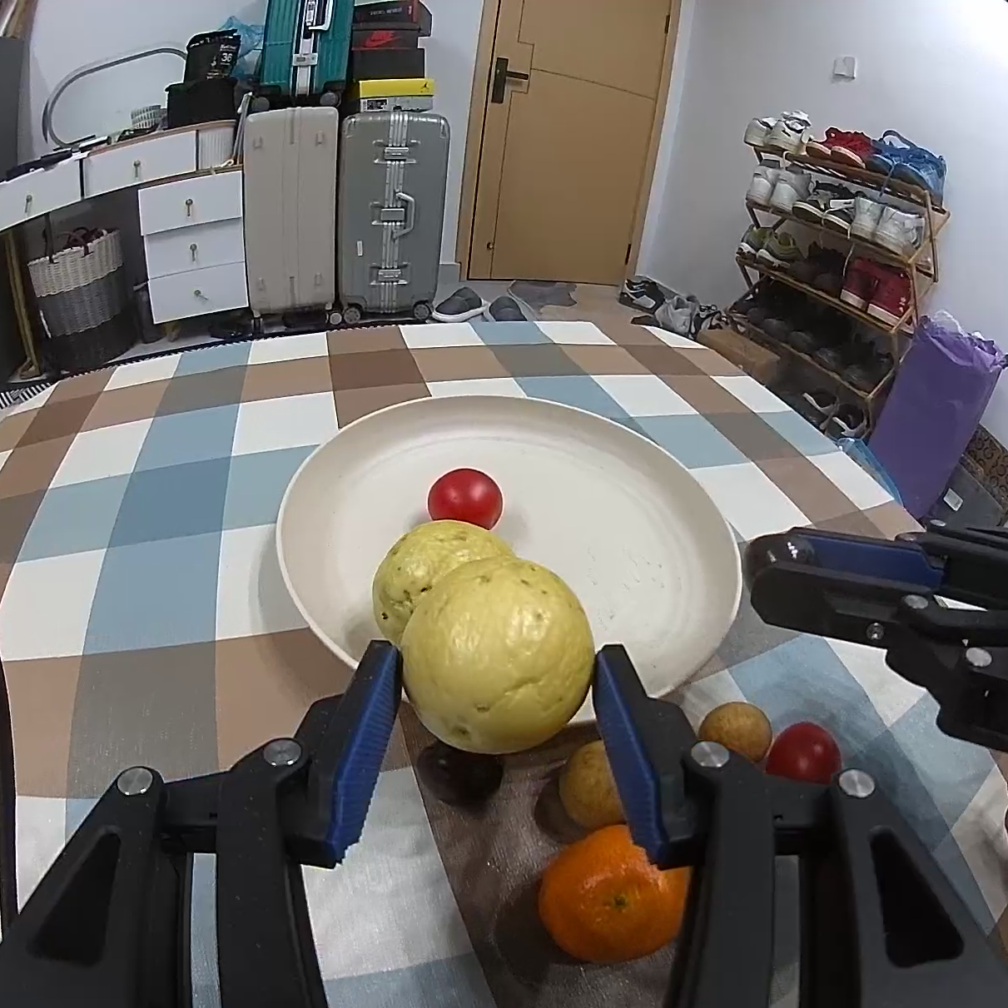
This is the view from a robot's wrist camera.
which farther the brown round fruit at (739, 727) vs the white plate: The white plate
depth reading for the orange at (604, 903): 4.3 inches
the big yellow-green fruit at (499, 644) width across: 1.7 inches
